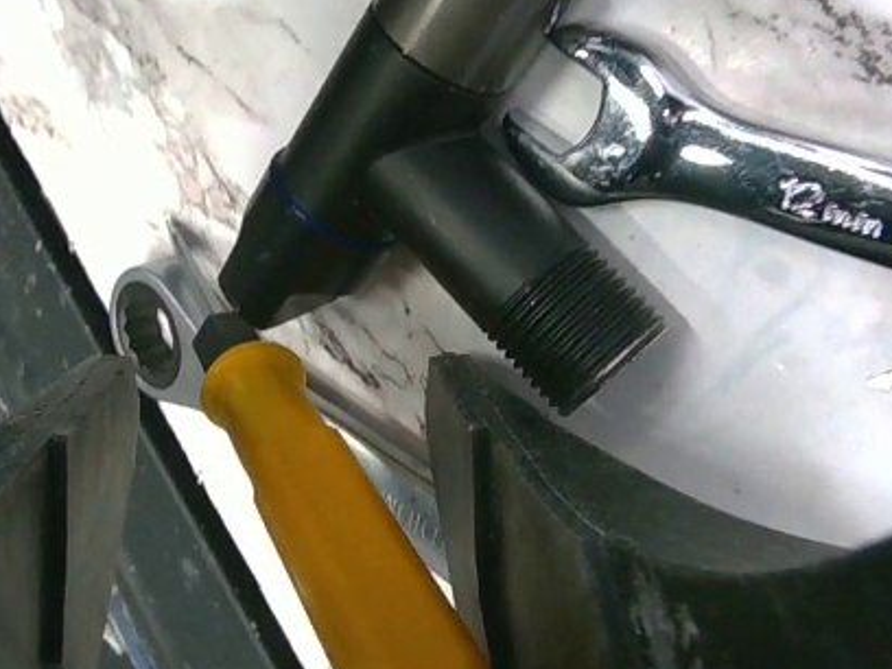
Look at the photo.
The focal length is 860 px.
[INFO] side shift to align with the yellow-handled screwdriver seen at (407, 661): right: 16 mm
